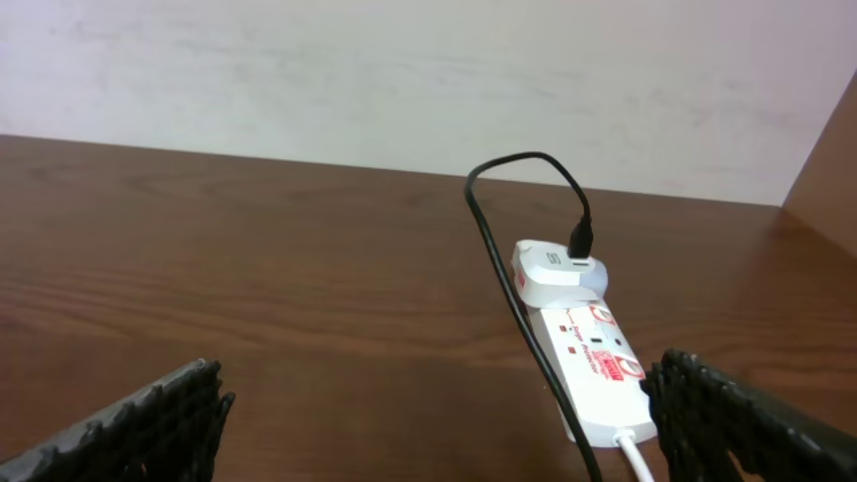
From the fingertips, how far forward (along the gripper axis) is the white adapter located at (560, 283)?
About 8.9 inches
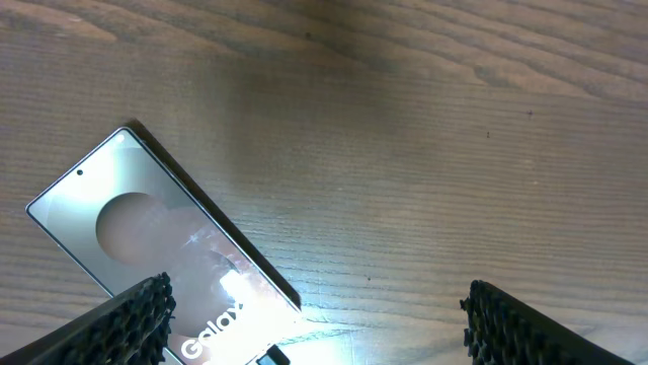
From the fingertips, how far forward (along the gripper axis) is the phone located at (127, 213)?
About 3.9 inches
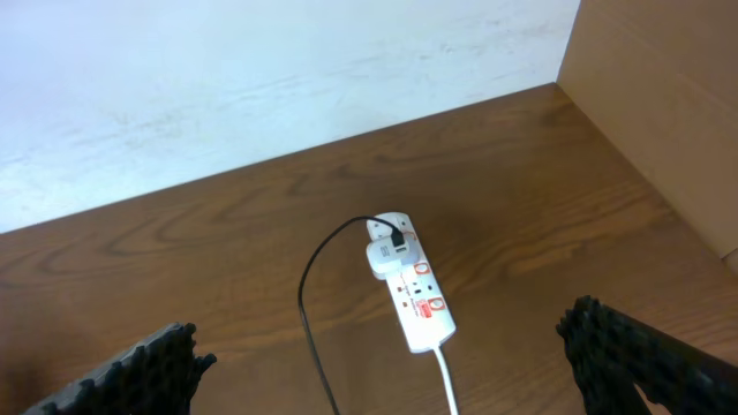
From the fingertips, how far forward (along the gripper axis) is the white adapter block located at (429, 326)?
About 11.8 inches
